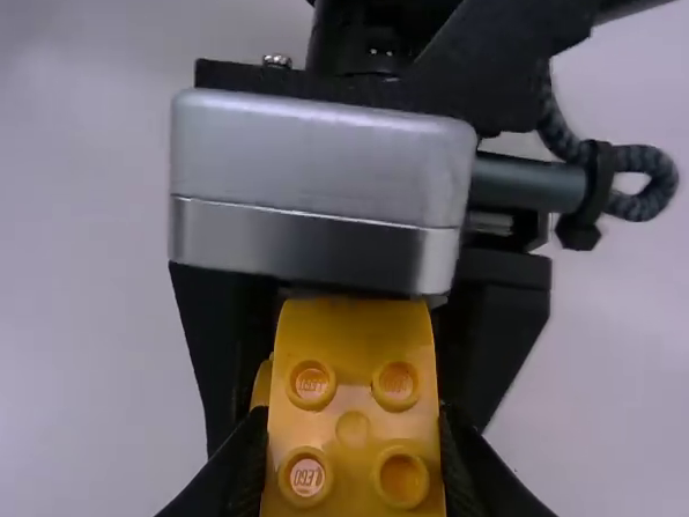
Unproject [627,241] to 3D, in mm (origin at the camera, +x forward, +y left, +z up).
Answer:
(210, -133, 8)

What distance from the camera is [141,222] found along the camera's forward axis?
20.0cm

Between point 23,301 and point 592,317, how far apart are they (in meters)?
0.231

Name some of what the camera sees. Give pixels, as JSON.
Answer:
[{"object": "rounded yellow block", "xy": [355, 434]}]

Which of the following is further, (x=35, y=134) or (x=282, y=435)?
(x=35, y=134)

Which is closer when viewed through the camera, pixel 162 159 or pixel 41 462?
pixel 41 462

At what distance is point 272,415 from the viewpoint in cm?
8.5

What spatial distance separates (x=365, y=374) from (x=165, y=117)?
0.199 meters

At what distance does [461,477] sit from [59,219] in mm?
199

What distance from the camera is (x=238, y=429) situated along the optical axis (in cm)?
8.2

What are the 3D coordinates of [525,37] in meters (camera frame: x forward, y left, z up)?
(0.059, -0.024, 0.029)

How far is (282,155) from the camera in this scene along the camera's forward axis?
0.058 metres

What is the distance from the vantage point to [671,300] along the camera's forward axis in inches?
7.67

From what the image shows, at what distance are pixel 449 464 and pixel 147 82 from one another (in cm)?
24.9

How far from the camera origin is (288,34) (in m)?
0.277

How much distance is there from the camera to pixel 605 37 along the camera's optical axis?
0.975 ft

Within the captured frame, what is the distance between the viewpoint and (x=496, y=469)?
0.067 meters

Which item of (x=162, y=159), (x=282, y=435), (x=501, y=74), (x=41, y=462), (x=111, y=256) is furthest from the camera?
(x=162, y=159)
